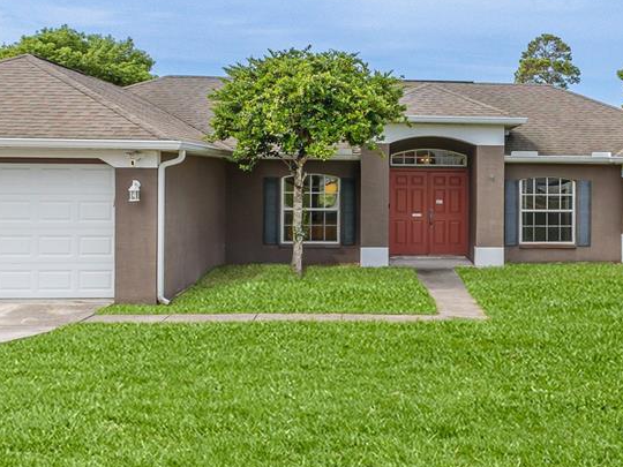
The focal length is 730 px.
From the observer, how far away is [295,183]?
1360cm

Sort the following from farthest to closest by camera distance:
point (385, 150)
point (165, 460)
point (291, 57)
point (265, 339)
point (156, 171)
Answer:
point (385, 150), point (291, 57), point (156, 171), point (265, 339), point (165, 460)

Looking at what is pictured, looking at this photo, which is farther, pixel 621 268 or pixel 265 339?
pixel 621 268

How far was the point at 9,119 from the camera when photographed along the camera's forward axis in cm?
1094

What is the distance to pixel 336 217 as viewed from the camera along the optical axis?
16539mm

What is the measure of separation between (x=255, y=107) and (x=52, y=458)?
8631mm

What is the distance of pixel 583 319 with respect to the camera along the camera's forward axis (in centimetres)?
982

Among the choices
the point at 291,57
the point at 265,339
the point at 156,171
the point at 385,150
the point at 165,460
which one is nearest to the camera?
the point at 165,460

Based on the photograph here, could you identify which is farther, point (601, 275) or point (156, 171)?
point (601, 275)

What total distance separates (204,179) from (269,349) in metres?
6.95

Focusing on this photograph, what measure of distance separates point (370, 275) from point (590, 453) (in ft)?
29.9

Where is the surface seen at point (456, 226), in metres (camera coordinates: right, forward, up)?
(3.34, 17.49, 0.19)

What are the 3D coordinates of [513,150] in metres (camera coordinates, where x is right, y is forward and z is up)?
(4.56, 17.03, 1.92)

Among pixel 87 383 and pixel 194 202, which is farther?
pixel 194 202

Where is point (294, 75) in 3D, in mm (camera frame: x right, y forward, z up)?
(-296, 12561, 2764)

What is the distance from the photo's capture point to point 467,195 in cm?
1725

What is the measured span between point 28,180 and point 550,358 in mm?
7786

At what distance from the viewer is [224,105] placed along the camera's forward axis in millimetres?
12770

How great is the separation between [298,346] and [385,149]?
8343 mm

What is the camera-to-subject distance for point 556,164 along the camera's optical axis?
17.3m

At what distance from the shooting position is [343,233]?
16380mm

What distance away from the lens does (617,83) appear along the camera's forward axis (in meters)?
36.9

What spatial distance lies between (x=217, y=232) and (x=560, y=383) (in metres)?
9.88
